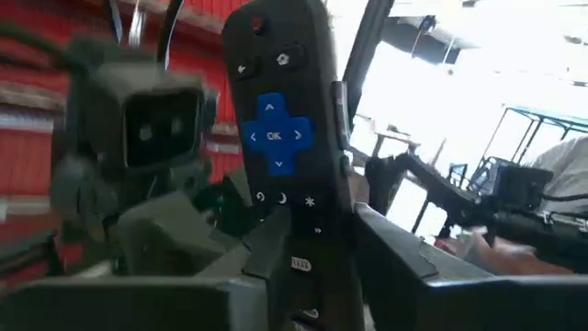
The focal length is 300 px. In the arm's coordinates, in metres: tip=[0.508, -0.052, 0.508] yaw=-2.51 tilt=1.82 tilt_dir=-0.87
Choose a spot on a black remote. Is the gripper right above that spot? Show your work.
Black remote: at (287, 88)
Spot straight below the gripper: (303, 293)
Offset right in the picture ≈ -0.024 m
Offset up in the picture ≈ -0.013 m, ignoring height (the point only appears above the landing spot because of the viewpoint)
Picture right, in the arm's axes = (cos(yaw), sin(yaw)) = (cos(-2.51), sin(-2.51)) = (-0.807, -0.590)
Picture up, in the arm's axes = (-sin(yaw), cos(yaw)) = (0.590, -0.807)
Move = offset right × picture right + offset up × picture up = -0.024 × (-0.807, -0.590) + (-0.013) × (0.590, -0.807) = (0.012, 0.025) m
Goal = tip + move = (0.508, -0.052) + (0.012, 0.025) = (0.520, -0.027) m
Length of the move = √(0.012² + 0.025²) = 0.028 m
Lined up (within 0.02 m)? 0.028 ≥ 0.02, so no
